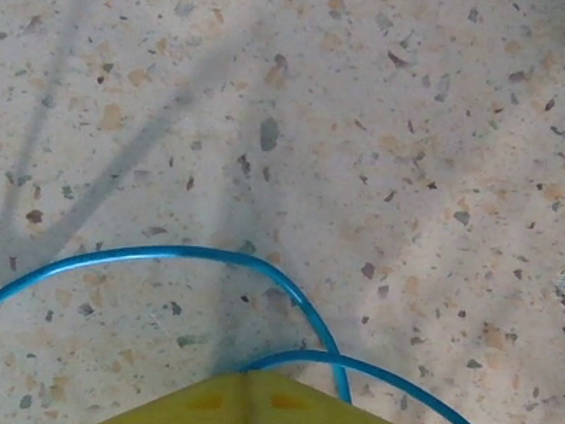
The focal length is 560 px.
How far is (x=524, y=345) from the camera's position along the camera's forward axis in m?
0.10

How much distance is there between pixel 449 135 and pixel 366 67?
1.9 cm

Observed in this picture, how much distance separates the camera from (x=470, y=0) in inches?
3.99

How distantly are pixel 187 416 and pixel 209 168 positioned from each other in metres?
0.04

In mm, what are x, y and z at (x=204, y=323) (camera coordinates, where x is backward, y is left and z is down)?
(-93, 13, 19)

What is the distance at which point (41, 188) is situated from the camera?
88 millimetres

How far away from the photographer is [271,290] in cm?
9.5

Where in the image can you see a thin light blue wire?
[138,256]

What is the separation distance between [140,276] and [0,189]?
1.05 inches

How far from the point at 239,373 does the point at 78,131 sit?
0.154ft

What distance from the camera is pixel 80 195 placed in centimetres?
8.9

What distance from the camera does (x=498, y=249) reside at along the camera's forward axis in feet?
0.34

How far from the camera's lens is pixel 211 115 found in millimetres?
93

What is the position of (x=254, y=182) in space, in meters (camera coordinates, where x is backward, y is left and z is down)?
(-0.094, 0.005, -0.005)

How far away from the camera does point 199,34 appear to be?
0.302 ft
